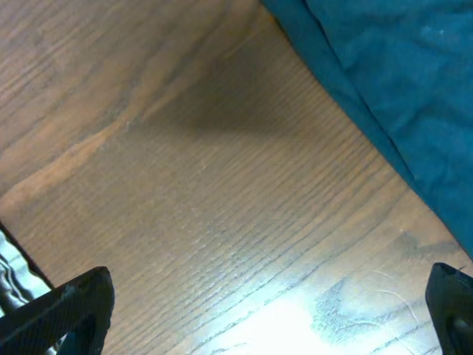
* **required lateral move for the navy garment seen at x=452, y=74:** right
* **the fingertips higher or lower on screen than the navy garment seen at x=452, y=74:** lower
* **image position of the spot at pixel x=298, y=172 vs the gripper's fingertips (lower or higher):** higher
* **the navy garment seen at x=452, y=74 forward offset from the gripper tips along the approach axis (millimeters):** 168
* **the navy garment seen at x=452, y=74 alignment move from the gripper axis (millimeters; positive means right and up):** [133, 43]
